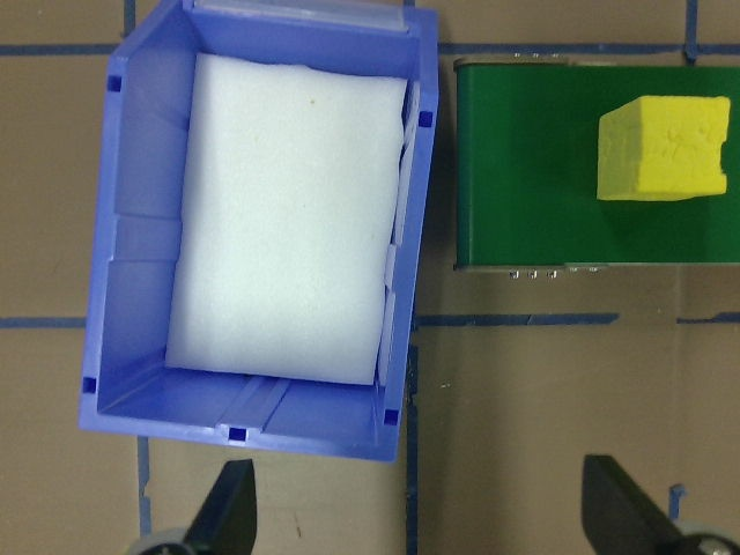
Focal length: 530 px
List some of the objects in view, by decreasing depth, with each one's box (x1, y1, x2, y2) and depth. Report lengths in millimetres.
- white foam sheet: [165, 54, 406, 384]; 430 mm
- green box: [456, 60, 740, 268]; 396 mm
- blue plastic bin: [80, 0, 438, 460]; 372 mm
- yellow foam block: [597, 96, 731, 201]; 334 mm

